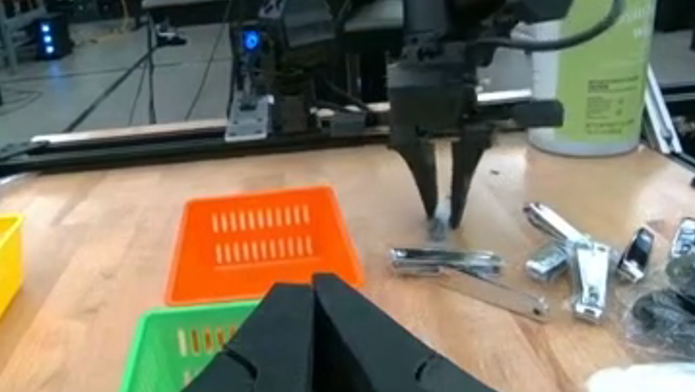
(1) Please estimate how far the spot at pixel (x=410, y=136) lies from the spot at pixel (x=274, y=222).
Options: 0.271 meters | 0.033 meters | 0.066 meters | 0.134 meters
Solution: 0.134 meters
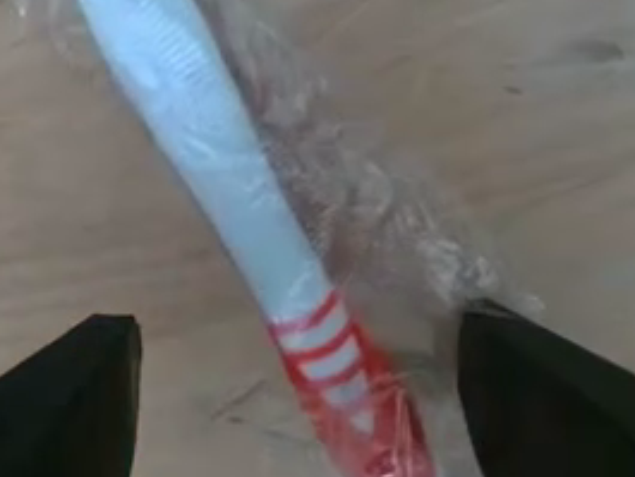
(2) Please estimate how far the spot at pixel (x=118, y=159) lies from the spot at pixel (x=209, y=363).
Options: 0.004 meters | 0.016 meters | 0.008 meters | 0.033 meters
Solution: 0.033 meters
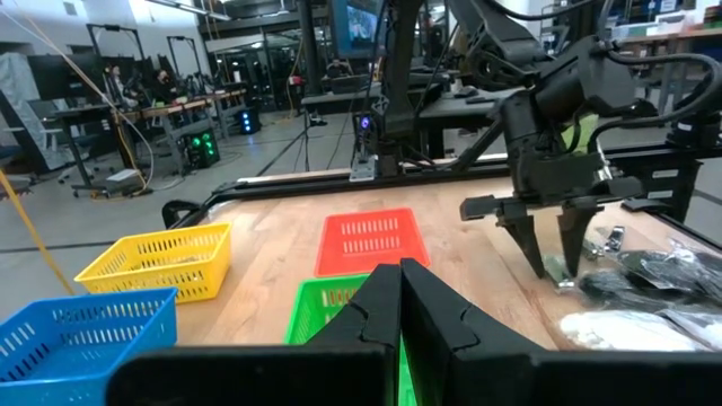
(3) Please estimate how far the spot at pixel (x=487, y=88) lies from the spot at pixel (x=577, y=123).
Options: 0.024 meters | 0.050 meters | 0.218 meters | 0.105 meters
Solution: 0.105 meters
